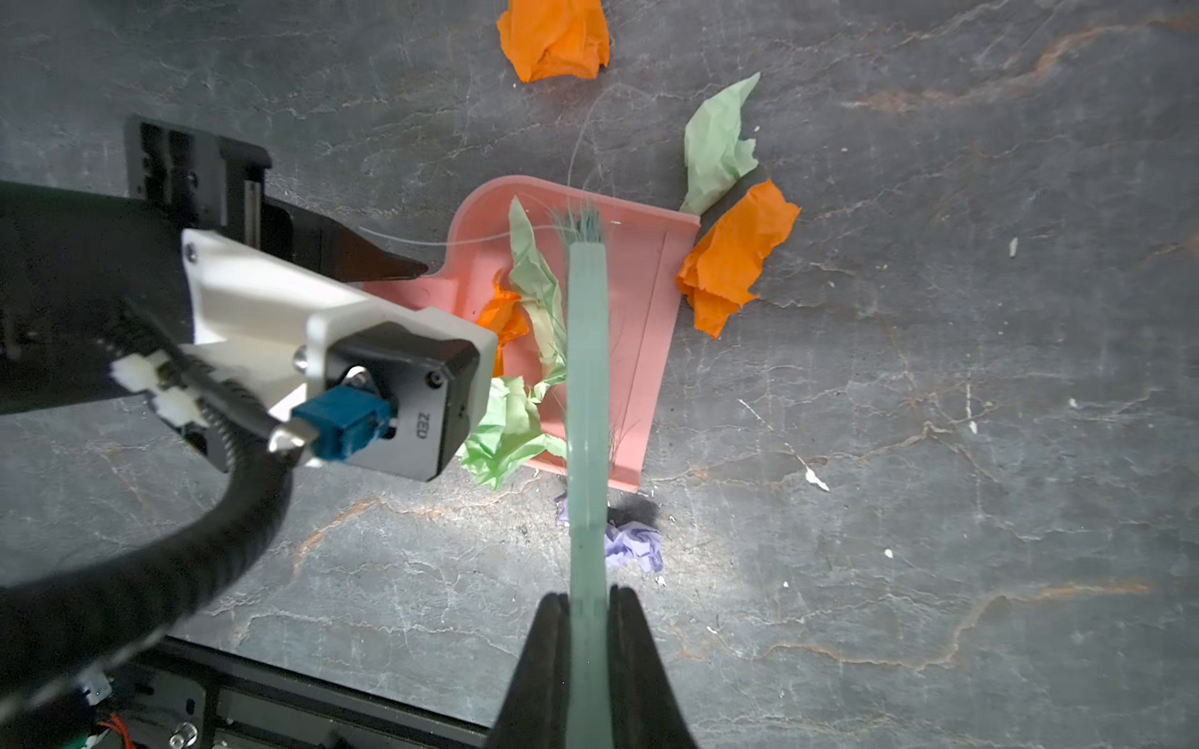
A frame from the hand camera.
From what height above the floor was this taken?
The lens's height over the floor is 24.4cm.
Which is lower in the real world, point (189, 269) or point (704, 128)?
The one that's lower is point (704, 128).
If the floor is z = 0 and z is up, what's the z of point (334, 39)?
Point (334, 39) is 0.0cm above the floor.
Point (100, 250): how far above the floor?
Relative to the floor, the height of point (100, 250) is 14.8cm.
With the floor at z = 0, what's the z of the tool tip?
The tool tip's height over the floor is 15.3cm.
